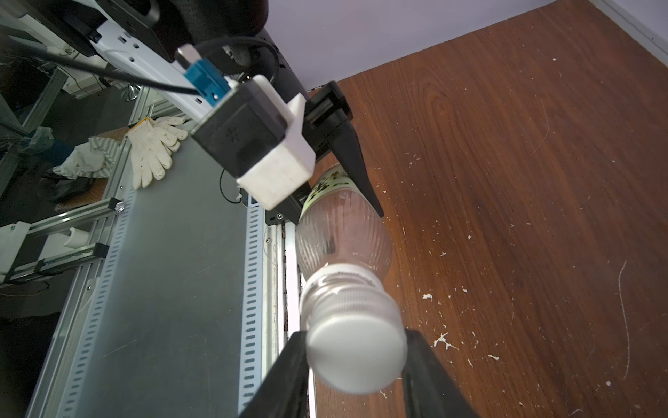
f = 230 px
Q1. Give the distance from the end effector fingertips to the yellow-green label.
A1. 10.7 cm.

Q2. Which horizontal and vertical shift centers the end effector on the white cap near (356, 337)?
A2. Just 0.3 cm to the right and 1.4 cm up.

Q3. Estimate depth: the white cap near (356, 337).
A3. It's roughly 8.2 cm from the lens.

